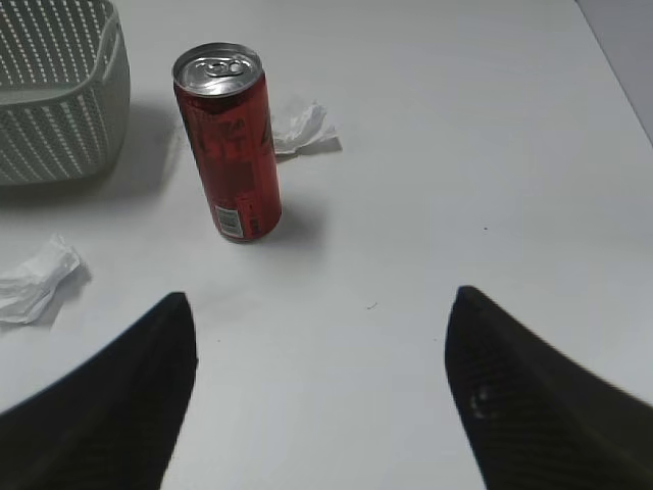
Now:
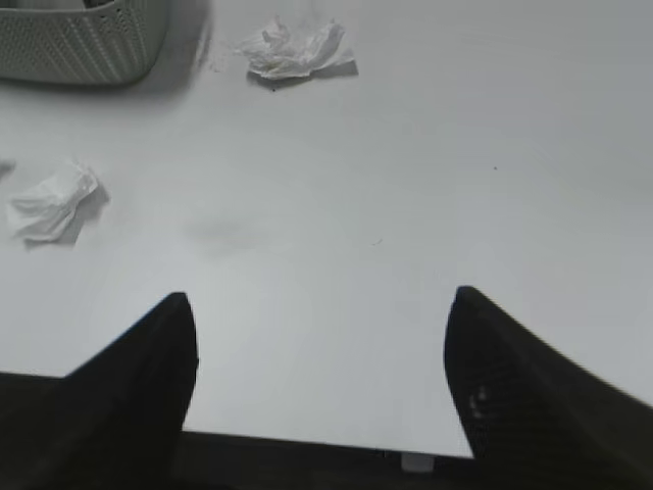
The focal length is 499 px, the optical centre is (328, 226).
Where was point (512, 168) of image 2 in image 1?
[500, 230]
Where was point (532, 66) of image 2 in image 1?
[507, 137]
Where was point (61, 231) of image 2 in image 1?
[39, 311]
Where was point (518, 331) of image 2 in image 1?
on the gripper
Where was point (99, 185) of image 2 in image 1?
[81, 263]
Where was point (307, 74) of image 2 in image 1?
[292, 151]
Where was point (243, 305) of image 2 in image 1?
[230, 381]
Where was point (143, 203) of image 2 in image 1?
[126, 280]
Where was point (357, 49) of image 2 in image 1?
[339, 126]
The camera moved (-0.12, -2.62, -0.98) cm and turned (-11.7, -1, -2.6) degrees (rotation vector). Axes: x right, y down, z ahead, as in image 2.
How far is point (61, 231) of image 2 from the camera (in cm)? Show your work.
Match in image 1: (39, 311)
Lens distortion: small
Corrected for the turn = (39, 311) rotated by (11.7, 1, 2.6) degrees = (52, 195)
Disparity in y = 195 - 231 = -36 px
Pixels from centre = 195 - 226 = -31 px
Depth = (focal length * move down - pixels from centre * move ahead) / disparity = (499 * (-2.62) - (-31) * (-0.98)) / (-36) = (-1307.38 - 30.38) / (-36) = -1337.76 / (-36) = 37.2 cm
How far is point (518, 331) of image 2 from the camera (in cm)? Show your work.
Match in image 1: it moves with the camera, so can't triangulate
Depth by eye: about 9.8 cm
